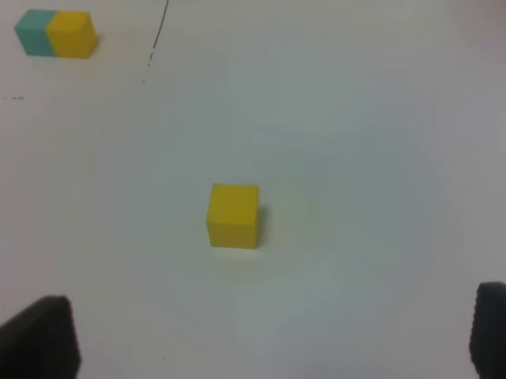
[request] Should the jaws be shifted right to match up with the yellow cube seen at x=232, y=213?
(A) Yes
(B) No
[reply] (B)
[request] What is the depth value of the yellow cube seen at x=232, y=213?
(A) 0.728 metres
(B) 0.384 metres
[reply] (B)
